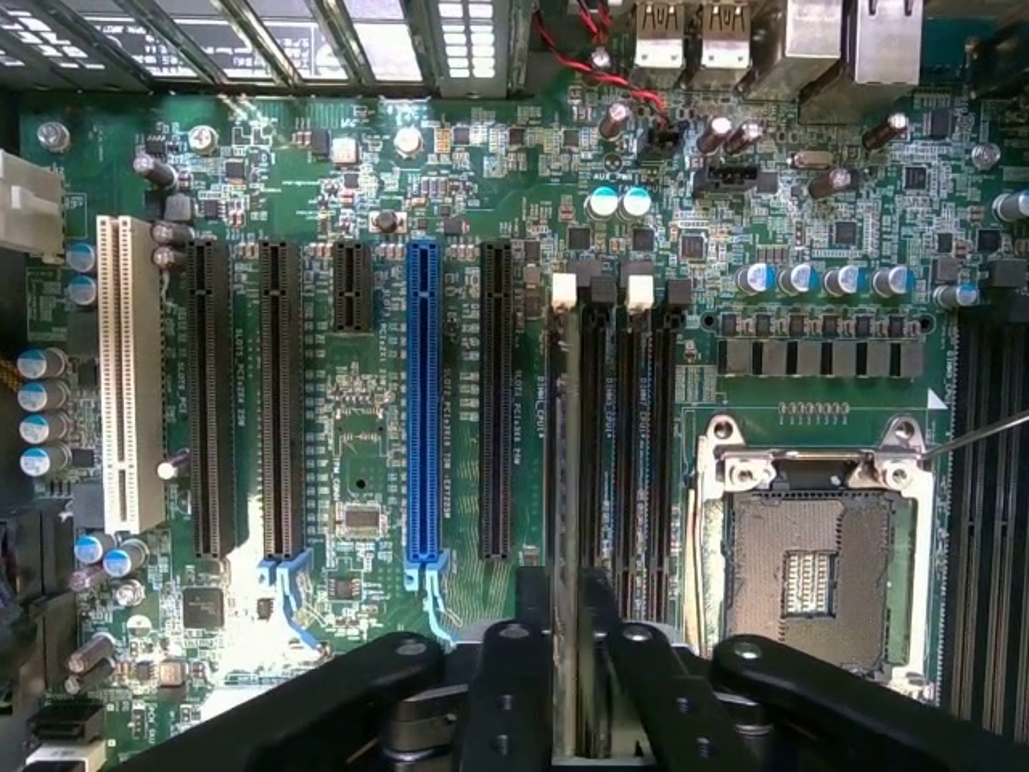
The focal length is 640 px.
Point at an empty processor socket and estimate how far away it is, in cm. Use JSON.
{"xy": [812, 565], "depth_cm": 19.0}
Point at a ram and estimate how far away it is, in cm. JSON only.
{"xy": [565, 531], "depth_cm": 18.7}
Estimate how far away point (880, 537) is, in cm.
19.1
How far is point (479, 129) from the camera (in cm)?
18.2
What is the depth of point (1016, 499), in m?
0.191
